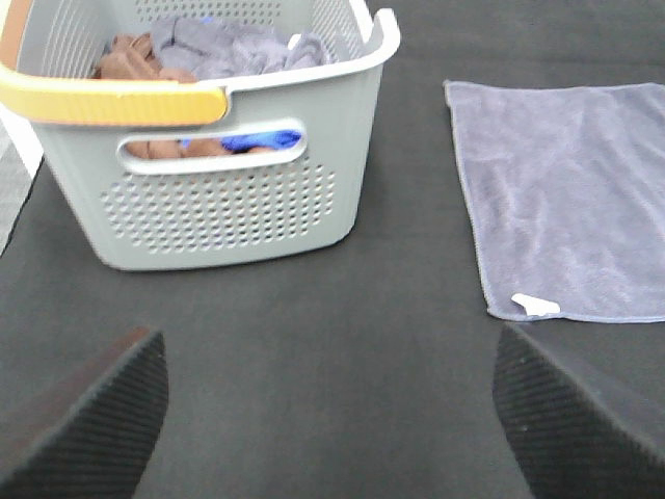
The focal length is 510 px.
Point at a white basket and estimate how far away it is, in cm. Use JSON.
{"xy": [202, 212], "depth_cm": 38.4}
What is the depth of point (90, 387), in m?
0.08
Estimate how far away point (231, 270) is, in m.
0.45
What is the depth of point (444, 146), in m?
0.57
